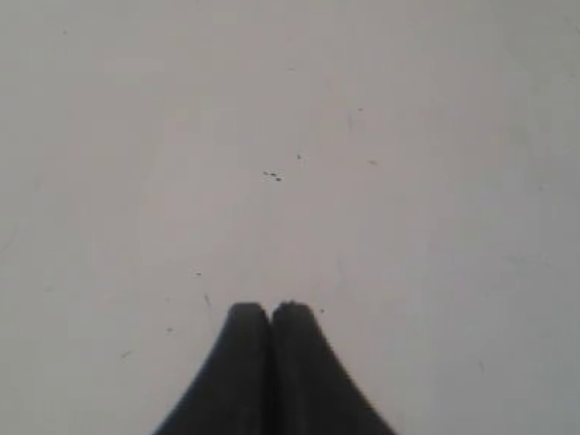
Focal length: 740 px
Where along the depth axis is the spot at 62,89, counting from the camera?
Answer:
37 cm
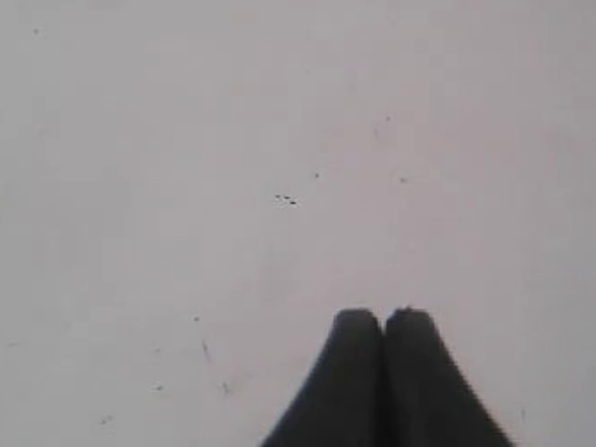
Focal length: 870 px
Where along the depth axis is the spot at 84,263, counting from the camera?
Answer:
31 cm
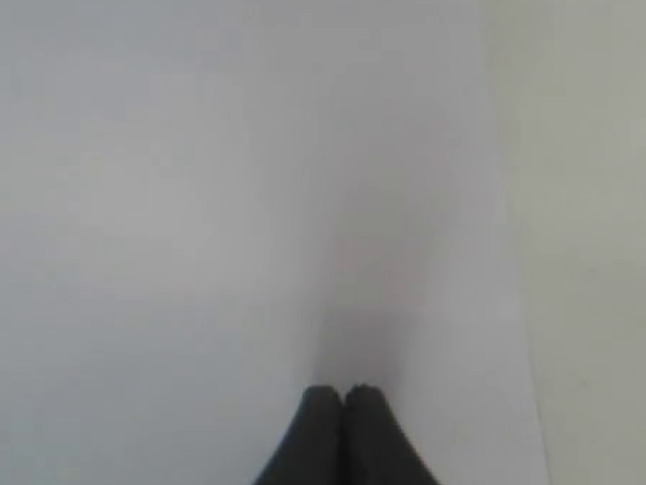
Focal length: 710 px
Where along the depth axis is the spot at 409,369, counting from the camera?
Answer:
13 cm
